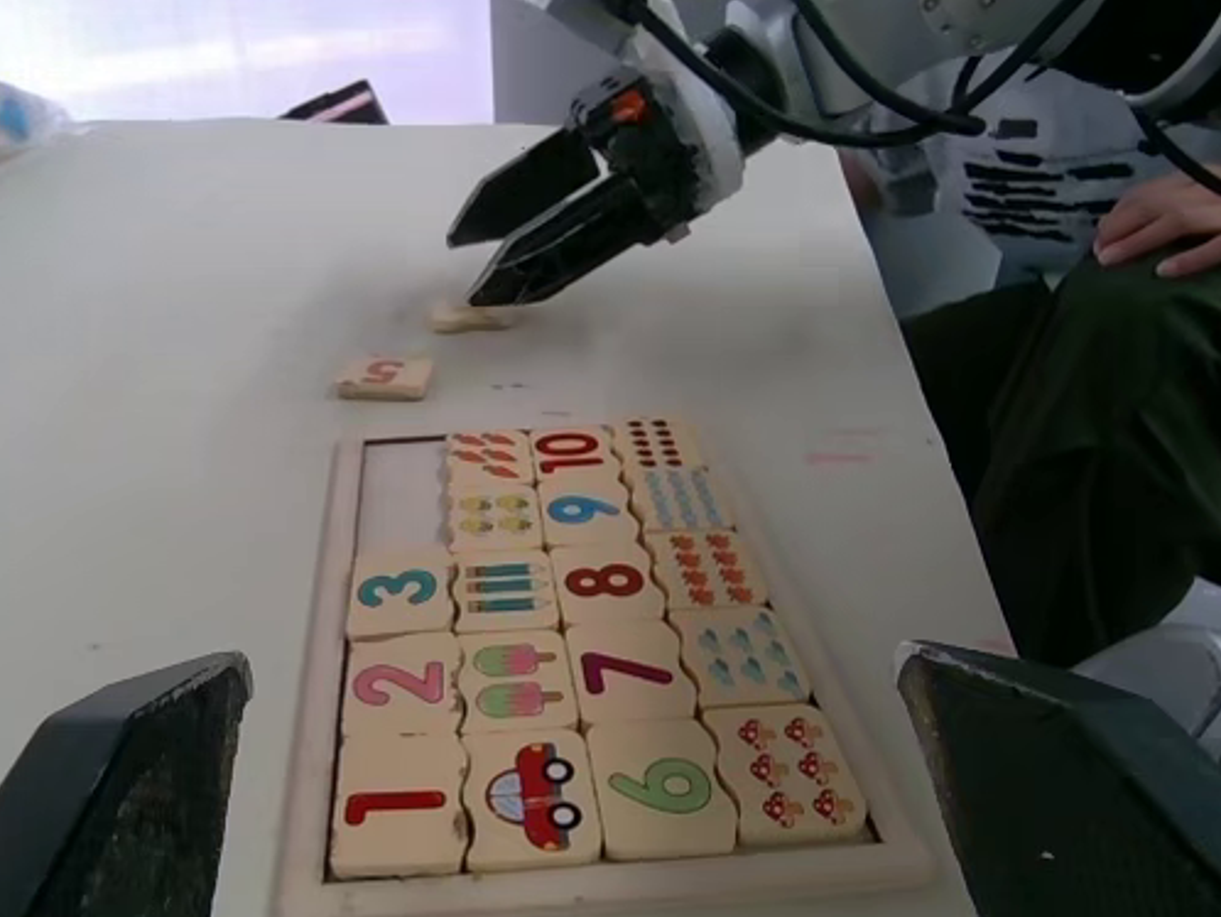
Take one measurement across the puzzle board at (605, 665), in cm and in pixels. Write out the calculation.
Actual span ≈ 13.2 cm
Edge pixels: (305, 688), (825, 649)
Span in pixels = √((825 − 305)² + (688 − 649)²) = 521 px
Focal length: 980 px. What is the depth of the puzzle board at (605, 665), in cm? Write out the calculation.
Distance from the camera = focal length × actual span ÷ span in pixels = 980 × 13.2 ÷ 521 = 24.8 cm
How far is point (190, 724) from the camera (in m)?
0.083
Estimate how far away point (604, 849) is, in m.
0.201
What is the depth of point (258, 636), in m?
0.262
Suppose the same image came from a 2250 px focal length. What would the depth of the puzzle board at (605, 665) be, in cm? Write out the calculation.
Distance from the camera = focal length × actual span ÷ span in pixels = 2250 × 13.2 ÷ 521 = 57.0 cm
